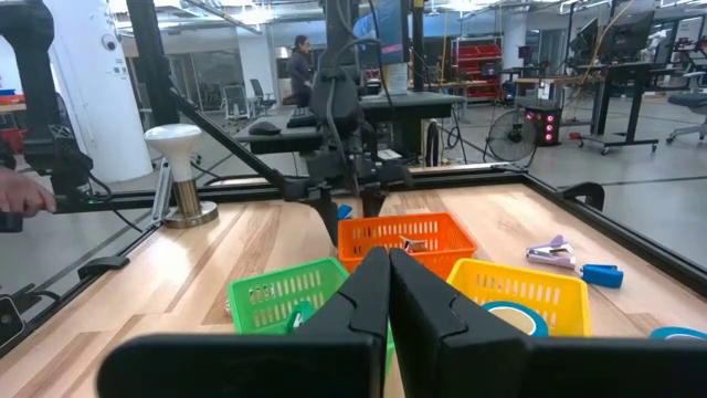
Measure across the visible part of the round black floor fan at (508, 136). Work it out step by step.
True size ≈ 47.1 cm
Endpoints: (488, 134), (535, 140)
Size in the image = √((535 - 488)² + (140 - 134)²) = 47 px
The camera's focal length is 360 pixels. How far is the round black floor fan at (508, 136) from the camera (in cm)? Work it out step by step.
Depth = focal length · true size / size in the image = 360 · 47.1 / 47 = 360.8 cm
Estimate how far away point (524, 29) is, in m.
3.962
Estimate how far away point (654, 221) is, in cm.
204.9
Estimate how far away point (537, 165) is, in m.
3.277
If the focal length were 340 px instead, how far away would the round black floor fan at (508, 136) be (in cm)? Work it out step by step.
Depth = focal length · true size / size in the image = 340 · 47.1 / 47 = 340.7 cm
